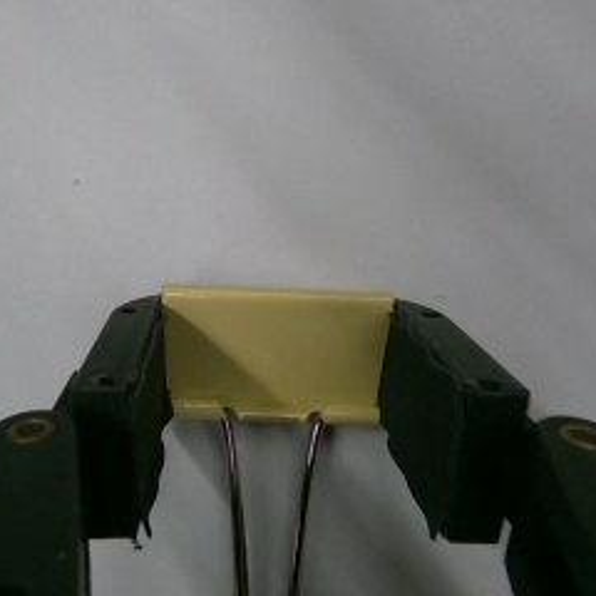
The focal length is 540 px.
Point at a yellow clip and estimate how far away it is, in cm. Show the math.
Location: (274, 351)
Endpoints: (273, 421), (278, 292)
Size in the image = √((278 - 273)² + (421 - 292)²) = 129 px
Actual size ≈ 2.2 cm
Depth = focal length × actual size / size in the image = 540 × 2.2 / 129 = 9.2 cm
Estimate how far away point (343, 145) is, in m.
0.126
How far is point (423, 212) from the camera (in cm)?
11.9
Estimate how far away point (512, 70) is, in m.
0.126
